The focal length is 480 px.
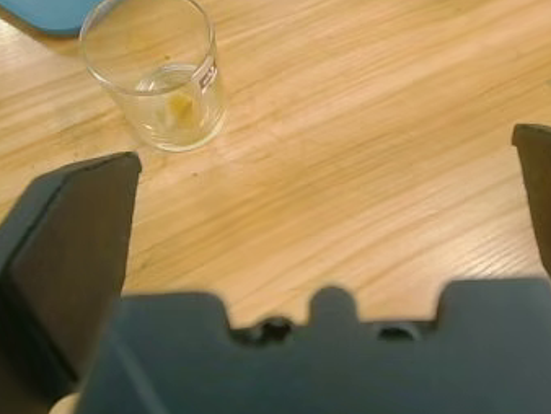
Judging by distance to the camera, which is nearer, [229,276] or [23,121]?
[229,276]

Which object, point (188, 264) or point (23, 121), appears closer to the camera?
point (188, 264)

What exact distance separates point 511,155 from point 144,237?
26.2cm

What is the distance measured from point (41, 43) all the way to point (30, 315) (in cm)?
34.8

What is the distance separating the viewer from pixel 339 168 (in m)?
0.337

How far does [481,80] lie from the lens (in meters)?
0.354

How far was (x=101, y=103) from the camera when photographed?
355 millimetres

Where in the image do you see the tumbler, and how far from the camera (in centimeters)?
[155, 69], 36.4 centimeters

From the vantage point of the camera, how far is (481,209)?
0.325 m

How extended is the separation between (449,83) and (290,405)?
0.352 meters

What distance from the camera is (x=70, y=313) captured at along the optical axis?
9.1 cm

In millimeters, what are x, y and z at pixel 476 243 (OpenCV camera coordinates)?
(136, 25, 318)

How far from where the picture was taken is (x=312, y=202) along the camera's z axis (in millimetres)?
330

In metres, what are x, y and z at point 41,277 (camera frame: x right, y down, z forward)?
(-0.038, 0.012, 0.084)

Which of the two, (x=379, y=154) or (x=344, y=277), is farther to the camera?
(x=379, y=154)

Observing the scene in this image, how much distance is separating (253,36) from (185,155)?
10.9 cm

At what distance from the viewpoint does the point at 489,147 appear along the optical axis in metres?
0.338

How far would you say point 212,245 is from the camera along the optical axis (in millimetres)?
324
